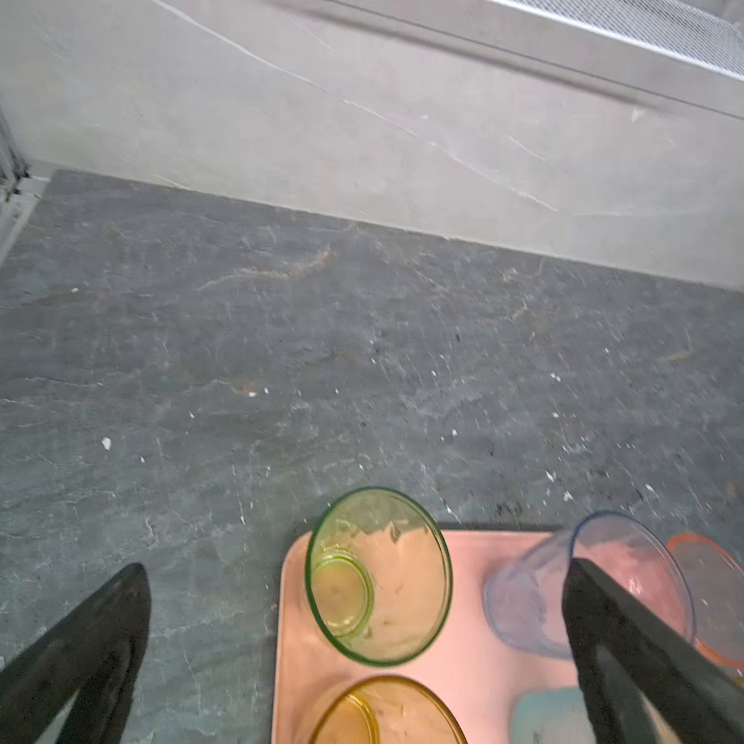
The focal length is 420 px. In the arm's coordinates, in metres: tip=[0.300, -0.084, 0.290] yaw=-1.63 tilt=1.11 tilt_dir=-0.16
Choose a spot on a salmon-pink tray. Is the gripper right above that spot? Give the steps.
Salmon-pink tray: pixel (477, 673)
Spot straight below the gripper: (277, 654)
Error right in the image: about 0.161 m
Error up in the image: about -0.011 m
Image right, in the arm's axes = (cos(yaw), sin(yaw)) = (cos(-1.63), sin(-1.63)) = (-0.059, -0.998)
Image up, in the arm's axes = (-sin(yaw), cos(yaw)) = (0.998, -0.059)
Move = error right * image right + error up * image up = 0.161 * (-0.059, -0.998) + (-0.011) * (0.998, -0.059) = (-0.020, -0.160) m
New position = tip + move = (0.300, -0.084) + (-0.020, -0.160) = (0.280, -0.244) m
Length of the move = sqrt((-0.020)^2 + (-0.160)^2) = 0.161 m
Lined up (within 0.02 m)? 0.161 >= 0.02, so no
